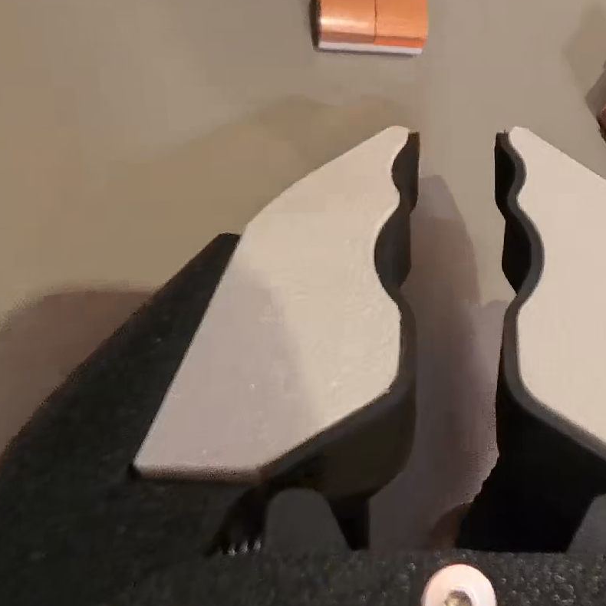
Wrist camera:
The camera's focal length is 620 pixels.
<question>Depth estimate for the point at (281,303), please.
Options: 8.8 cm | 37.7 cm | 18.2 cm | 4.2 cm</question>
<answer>8.8 cm</answer>
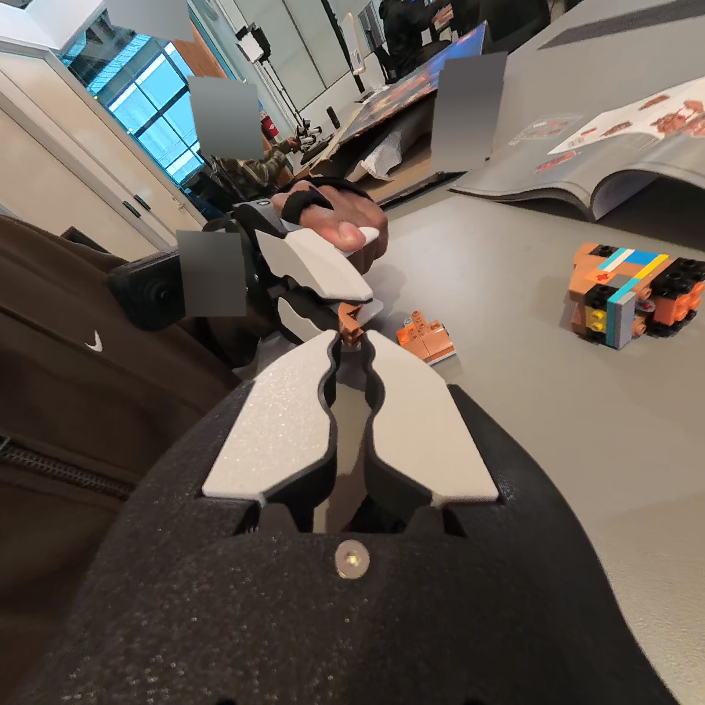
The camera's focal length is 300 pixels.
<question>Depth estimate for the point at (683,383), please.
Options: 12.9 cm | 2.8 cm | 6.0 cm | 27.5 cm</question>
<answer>12.9 cm</answer>
